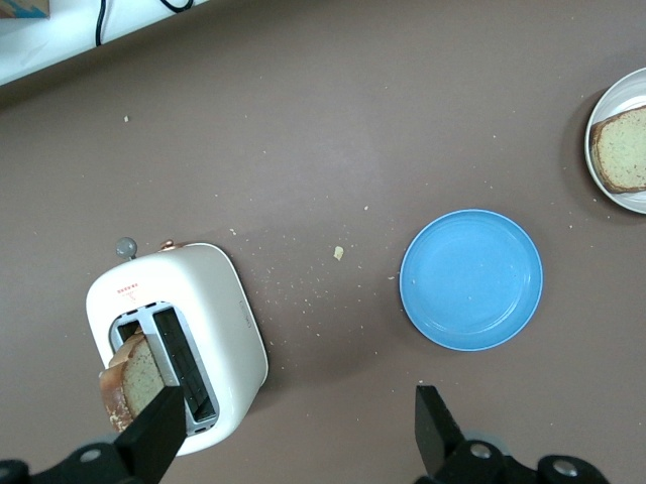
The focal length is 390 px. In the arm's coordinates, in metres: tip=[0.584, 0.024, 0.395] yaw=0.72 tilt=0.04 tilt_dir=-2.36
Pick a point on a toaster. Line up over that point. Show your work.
Toaster: at (178, 338)
Where the gripper would land: (332, 264)
Gap right in the image ≈ -0.170 m
Gap up in the image ≈ -0.064 m
Image right, in the arm's axes = (cos(yaw), sin(yaw)) = (cos(0.72), sin(0.72)) = (0.752, 0.659)
Image up, in the arm's axes = (-sin(yaw), cos(yaw)) = (-0.659, 0.752)
Move = gap right × image right + gap up × image up = -0.170 × (0.752, 0.659) + (-0.064) × (-0.659, 0.752) = (-0.086, -0.160) m
New position = tip + move = (0.584, 0.024) + (-0.086, -0.160) = (0.498, -0.136) m
Distance to move = √((-0.086)² + (-0.160)²) = 0.182 m
Lined up already (within 0.02 m)? 0.182 ≥ 0.02, so no
